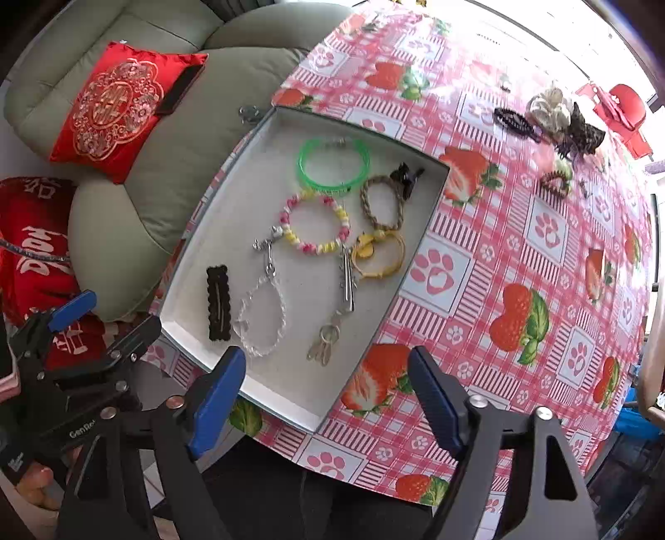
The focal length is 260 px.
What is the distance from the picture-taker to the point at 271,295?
0.26m

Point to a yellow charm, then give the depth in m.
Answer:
(380, 253), 0.244 m

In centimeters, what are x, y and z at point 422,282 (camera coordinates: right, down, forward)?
(9.6, -0.1, 24.1)

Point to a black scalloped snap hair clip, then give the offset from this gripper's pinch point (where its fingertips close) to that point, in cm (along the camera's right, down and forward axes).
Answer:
[218,303], offset (-11.6, -1.5, 12.9)

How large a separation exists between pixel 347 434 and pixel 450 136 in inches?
14.38

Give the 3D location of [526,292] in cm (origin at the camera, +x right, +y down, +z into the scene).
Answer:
(22.6, 1.0, 22.3)

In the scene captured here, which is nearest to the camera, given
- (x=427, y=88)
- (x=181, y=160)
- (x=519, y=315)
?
(x=519, y=315)

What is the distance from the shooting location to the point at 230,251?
0.27 metres

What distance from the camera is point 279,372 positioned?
25.0cm

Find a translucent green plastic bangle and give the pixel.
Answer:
[333,166]

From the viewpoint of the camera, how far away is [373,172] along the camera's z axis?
9.88 inches

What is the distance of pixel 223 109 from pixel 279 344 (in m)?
0.46

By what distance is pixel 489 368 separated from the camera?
224 mm

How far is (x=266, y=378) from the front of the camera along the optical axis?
251 millimetres

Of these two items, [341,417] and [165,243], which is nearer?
[341,417]

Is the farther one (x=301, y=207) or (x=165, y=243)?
(x=165, y=243)

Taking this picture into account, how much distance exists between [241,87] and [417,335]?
54.7cm

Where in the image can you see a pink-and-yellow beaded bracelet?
(316, 224)

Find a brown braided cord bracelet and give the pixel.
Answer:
(380, 203)

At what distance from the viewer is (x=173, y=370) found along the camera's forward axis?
0.27 meters

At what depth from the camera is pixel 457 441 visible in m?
0.06

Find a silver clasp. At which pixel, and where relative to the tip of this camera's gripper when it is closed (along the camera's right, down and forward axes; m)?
(270, 267), offset (-0.058, -0.052, 0.128)

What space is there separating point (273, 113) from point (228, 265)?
186 millimetres
